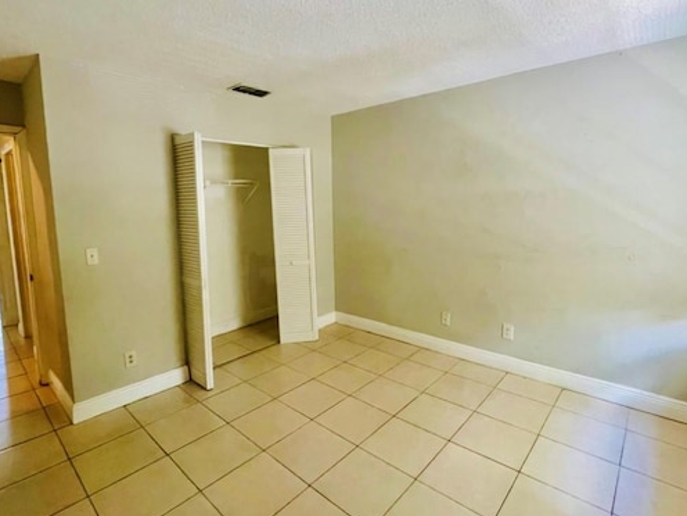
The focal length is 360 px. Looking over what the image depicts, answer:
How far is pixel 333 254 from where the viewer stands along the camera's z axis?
4350 mm

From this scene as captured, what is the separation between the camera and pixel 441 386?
2.98 meters

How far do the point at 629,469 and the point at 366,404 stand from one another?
1.56m

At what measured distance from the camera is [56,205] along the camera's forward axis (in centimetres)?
232

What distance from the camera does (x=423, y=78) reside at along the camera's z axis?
2.84 m

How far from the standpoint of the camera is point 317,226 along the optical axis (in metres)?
4.14

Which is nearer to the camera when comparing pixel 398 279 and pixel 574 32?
pixel 574 32

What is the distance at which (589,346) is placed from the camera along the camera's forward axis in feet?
9.01

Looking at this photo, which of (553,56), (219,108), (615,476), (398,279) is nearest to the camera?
(615,476)

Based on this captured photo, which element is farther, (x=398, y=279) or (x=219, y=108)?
(x=398, y=279)

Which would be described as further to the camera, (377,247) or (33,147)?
(377,247)

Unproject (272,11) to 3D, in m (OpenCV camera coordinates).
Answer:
(-0.36, -1.23, 1.74)

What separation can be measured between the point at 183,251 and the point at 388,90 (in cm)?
224

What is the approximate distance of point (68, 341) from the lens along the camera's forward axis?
248 cm

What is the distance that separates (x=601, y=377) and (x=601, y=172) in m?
1.48

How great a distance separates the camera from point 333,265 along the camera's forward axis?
14.4 feet

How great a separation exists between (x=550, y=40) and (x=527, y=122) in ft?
2.20

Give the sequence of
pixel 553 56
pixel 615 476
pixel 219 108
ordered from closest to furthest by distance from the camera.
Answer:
pixel 615 476
pixel 553 56
pixel 219 108

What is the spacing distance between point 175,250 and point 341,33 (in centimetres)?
206

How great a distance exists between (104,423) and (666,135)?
415 centimetres

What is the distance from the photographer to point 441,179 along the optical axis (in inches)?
130

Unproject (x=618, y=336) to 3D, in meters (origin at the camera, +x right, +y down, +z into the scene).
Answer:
(1.93, 0.54, 2.61)

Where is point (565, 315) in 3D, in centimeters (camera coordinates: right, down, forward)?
(168, 43, 282)
